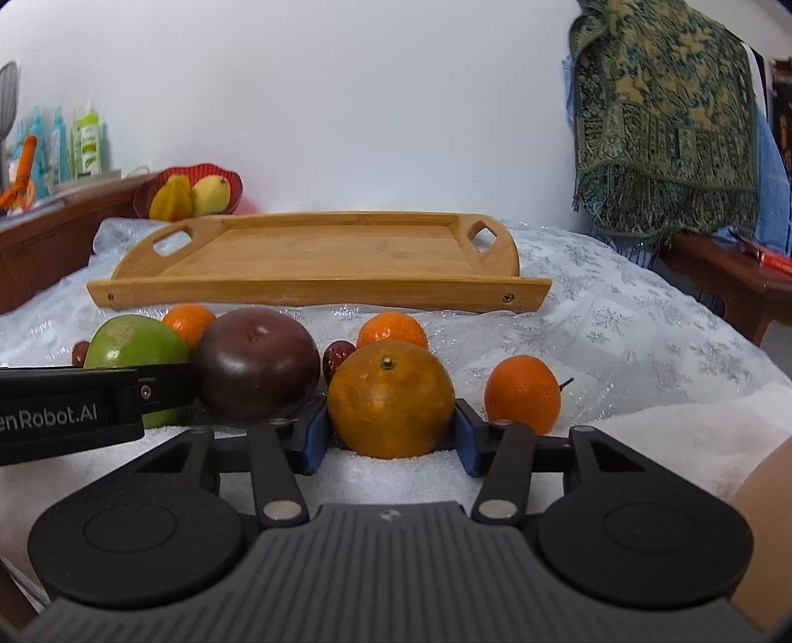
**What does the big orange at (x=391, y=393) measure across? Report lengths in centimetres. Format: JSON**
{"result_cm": 4.6}

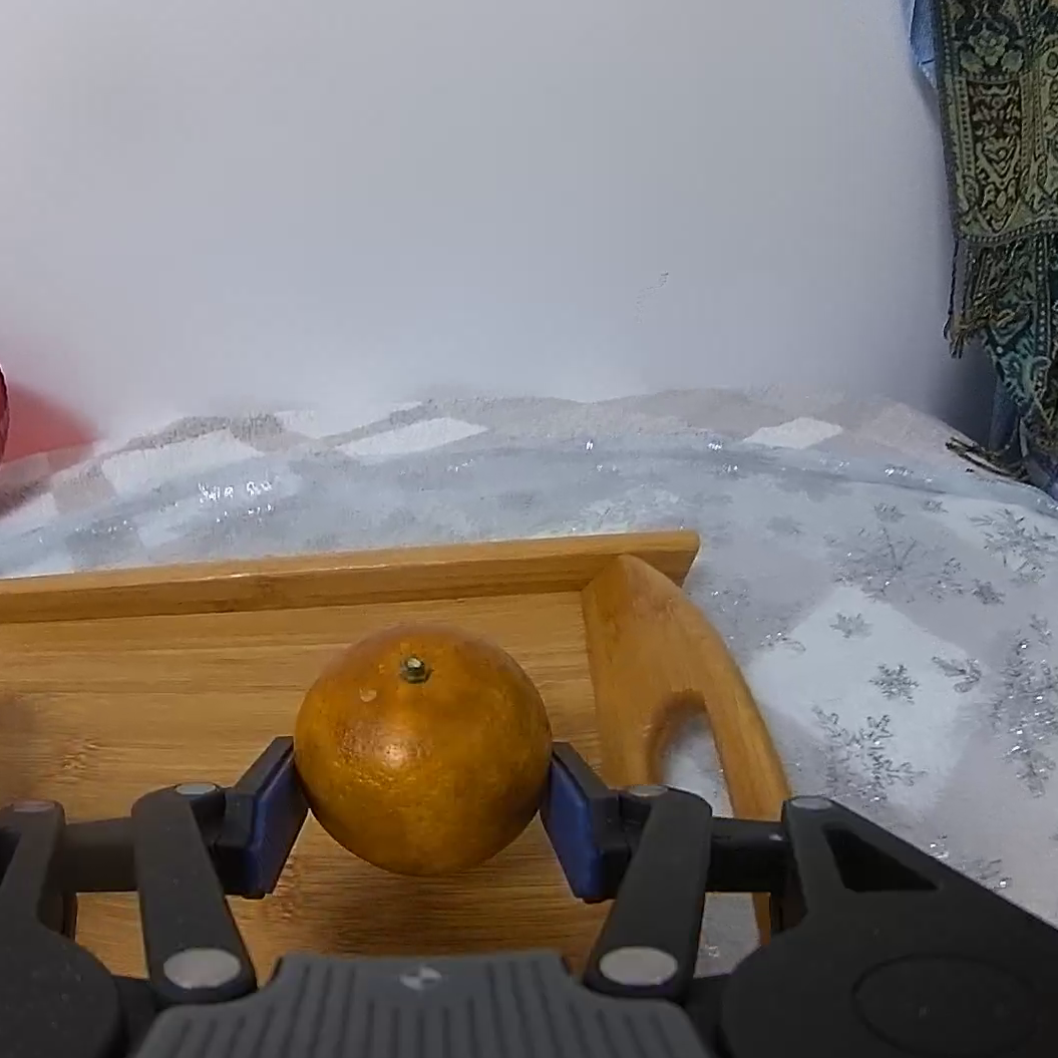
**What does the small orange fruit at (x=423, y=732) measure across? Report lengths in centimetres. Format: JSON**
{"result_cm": 4.5}

